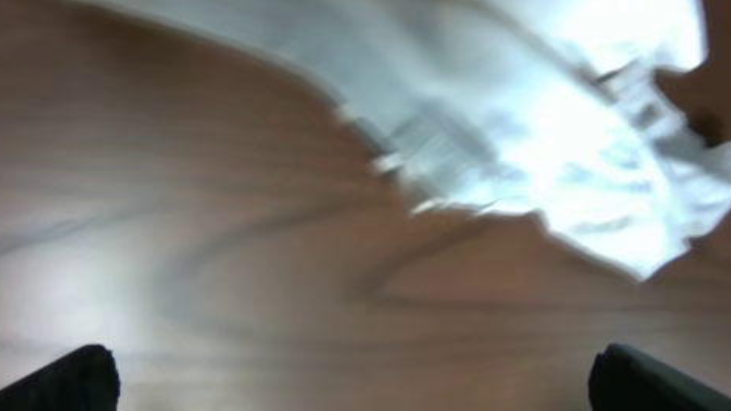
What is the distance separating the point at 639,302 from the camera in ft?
1.127

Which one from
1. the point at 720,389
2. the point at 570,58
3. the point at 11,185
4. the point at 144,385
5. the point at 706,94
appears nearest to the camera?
the point at 11,185

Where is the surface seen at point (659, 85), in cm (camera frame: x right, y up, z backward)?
(17.3, 7.1, -29.8)

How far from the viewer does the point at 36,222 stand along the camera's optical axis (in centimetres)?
19.9

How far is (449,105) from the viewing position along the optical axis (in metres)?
0.251

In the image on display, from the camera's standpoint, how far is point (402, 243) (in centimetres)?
26.3

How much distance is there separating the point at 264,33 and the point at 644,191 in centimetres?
24.4

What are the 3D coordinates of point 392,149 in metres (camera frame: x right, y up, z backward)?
(0.013, 0.027, -0.247)

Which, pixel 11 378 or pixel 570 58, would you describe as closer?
pixel 11 378

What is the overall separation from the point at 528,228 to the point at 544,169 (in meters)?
0.035

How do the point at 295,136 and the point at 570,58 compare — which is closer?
the point at 295,136

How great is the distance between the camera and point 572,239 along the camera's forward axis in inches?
12.03

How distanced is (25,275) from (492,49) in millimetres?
233

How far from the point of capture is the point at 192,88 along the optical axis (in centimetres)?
20.6

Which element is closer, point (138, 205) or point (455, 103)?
point (138, 205)

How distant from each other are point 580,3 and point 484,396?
0.231 m

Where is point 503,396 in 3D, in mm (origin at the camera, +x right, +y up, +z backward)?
(86, -119, -320)

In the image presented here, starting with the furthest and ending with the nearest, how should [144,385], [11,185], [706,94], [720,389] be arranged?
1. [720,389]
2. [706,94]
3. [144,385]
4. [11,185]

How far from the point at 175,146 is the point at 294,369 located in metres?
0.127

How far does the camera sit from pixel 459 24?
0.241m

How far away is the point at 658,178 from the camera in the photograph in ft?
1.018

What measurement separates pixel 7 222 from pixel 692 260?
0.399m

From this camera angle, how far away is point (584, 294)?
32.2 cm
